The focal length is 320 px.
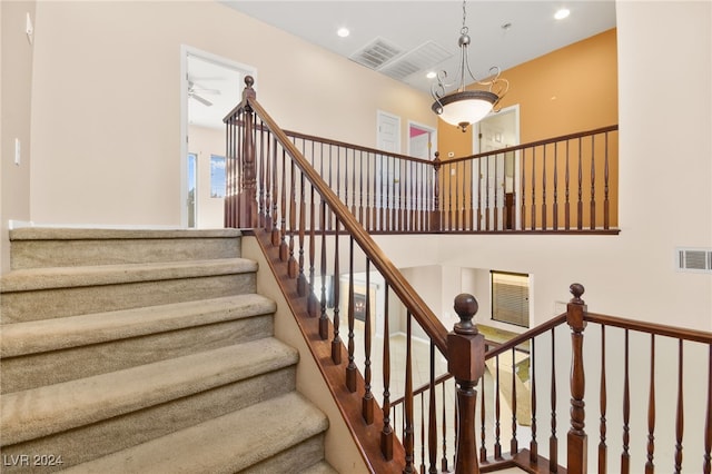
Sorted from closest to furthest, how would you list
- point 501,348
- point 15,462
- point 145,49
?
point 15,462
point 501,348
point 145,49

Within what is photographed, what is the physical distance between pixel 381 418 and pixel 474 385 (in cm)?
60

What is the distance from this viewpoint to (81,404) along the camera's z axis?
3.52 feet

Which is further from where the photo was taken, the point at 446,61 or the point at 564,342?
the point at 446,61

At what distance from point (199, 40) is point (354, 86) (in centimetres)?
249

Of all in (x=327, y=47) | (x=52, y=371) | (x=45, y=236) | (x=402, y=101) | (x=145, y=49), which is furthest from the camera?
(x=402, y=101)

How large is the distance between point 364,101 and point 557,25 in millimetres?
2974

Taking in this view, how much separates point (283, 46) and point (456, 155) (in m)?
3.78

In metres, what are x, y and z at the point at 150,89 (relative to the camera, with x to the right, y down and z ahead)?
(-2.25, -1.61, 3.53)

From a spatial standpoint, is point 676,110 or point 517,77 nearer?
point 676,110

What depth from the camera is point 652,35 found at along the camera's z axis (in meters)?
2.78

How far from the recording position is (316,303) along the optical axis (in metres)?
1.66

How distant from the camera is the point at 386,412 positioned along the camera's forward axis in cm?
124

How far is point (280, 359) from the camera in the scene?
149 centimetres

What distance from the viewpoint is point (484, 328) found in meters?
7.11

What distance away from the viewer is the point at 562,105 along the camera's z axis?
16.5 ft

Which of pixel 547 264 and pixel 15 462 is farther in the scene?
pixel 547 264

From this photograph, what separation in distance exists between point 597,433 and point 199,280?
12.5 feet

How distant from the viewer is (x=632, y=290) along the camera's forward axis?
116 inches

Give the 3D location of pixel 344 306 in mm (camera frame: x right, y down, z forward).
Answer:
(-320, 1906, 8844)

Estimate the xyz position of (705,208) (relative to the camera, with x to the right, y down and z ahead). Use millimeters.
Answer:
(2673, -217, 2465)

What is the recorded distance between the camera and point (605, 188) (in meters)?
3.22

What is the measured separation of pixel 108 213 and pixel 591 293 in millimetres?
4946
